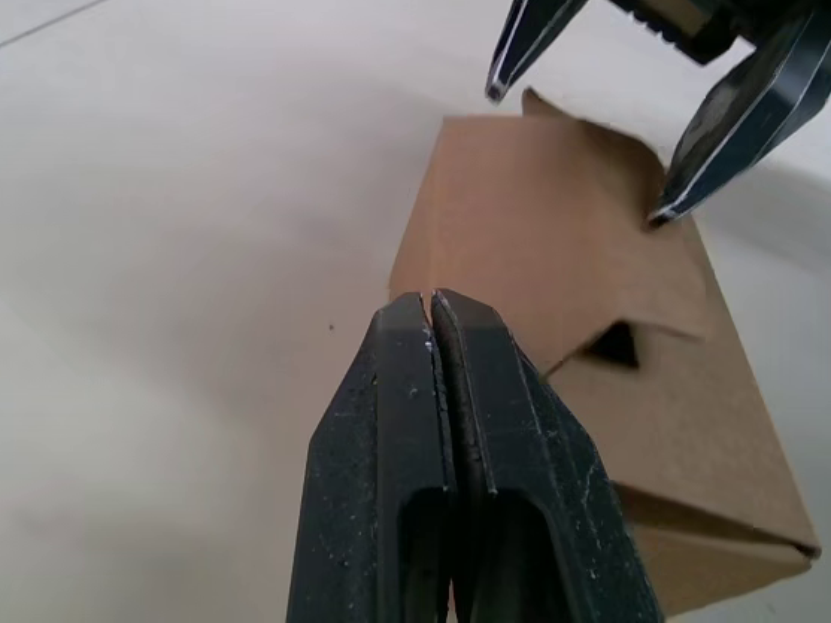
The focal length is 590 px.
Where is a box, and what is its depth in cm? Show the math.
Location: (525, 224)
Edge pixels: (442, 131), (811, 557)
Span in the image = √((811 - 442)² + (557 - 131)²) = 564 px
Physical span ≈ 10.4 cm
Distance from the camera = focal length · physical span / span in the image = 590 · 10.4 / 564 = 10.9 cm
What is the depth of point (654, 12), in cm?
15.3
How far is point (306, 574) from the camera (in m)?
0.053
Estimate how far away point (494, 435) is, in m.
0.061
